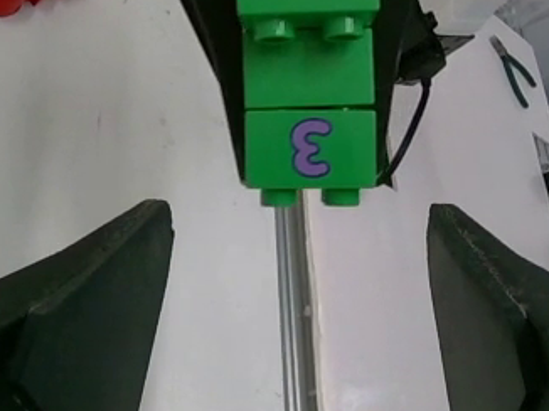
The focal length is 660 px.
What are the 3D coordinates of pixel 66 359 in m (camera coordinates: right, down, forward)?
(-0.029, 0.021, 0.097)

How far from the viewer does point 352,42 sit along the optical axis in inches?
6.20

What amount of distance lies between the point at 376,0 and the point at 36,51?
339mm

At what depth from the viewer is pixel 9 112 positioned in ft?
1.322

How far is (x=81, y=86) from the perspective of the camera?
0.444 meters

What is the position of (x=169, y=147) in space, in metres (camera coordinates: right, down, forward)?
(-0.075, -0.042, 0.479)

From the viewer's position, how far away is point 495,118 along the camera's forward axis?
2.938ft

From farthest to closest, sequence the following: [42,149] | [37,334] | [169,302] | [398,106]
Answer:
1. [398,106]
2. [169,302]
3. [42,149]
4. [37,334]

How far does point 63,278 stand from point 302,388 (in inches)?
16.34

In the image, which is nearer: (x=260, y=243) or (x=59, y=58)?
(x=59, y=58)

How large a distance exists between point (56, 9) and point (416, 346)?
1.332ft

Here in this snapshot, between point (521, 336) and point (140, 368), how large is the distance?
0.081 meters

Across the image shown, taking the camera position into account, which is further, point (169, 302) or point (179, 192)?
point (179, 192)

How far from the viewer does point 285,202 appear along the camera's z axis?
0.164 meters

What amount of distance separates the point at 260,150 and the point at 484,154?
0.723 m

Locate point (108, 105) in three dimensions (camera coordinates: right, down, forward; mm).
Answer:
(-113, -69, 455)

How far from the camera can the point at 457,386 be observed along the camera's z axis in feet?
0.383

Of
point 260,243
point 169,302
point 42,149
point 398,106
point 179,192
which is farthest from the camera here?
point 398,106

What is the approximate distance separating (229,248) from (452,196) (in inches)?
13.33

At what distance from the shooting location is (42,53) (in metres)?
0.432

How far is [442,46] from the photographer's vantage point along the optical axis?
0.541 meters

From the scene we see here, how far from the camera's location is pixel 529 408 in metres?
0.076

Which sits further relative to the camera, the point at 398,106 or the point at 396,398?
the point at 398,106
